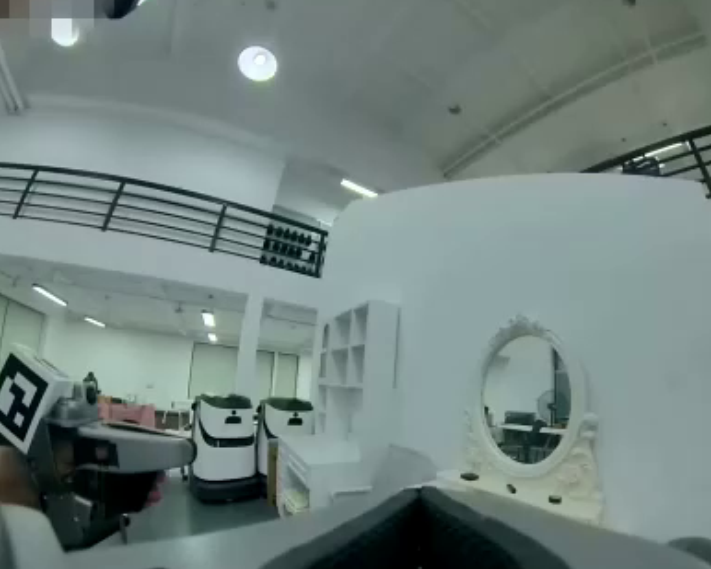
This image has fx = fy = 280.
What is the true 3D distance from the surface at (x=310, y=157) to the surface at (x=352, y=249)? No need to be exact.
about 2.4 m
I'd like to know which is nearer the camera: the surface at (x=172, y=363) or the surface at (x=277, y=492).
the surface at (x=277, y=492)
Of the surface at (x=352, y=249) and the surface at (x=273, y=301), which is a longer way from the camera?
the surface at (x=273, y=301)
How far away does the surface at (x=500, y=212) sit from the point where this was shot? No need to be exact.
about 1.4 m
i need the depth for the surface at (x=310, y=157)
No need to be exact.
about 4.8 m
